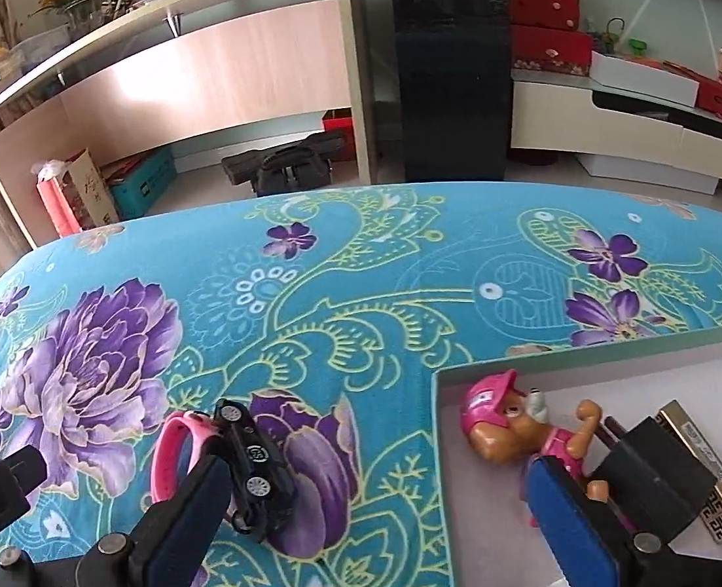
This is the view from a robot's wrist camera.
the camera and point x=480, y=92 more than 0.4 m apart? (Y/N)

Y.

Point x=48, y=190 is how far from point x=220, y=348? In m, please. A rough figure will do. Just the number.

1.30

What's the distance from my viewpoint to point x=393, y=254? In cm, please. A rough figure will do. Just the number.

28

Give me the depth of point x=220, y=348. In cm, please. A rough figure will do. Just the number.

24

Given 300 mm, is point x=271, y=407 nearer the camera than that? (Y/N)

Y.

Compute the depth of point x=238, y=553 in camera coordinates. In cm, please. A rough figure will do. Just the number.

15

